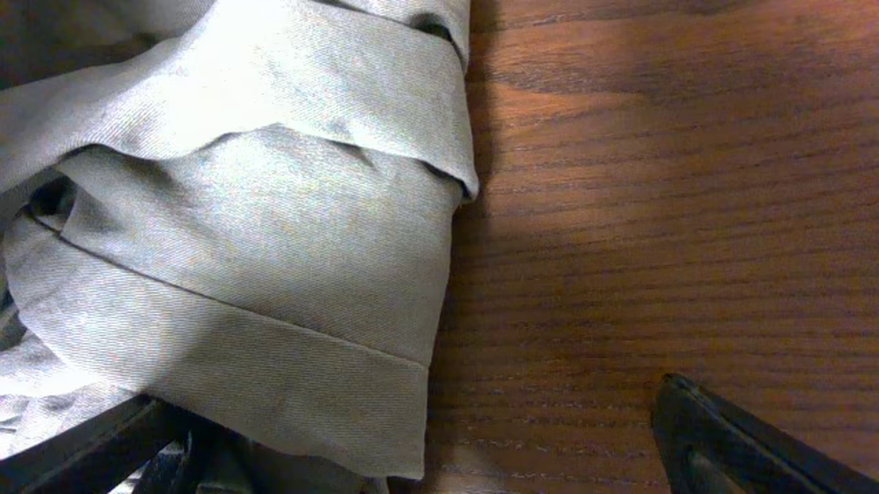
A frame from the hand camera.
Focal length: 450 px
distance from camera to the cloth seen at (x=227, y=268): 0.086 m.
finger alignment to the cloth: 0.040 m to the left, 0.031 m up.
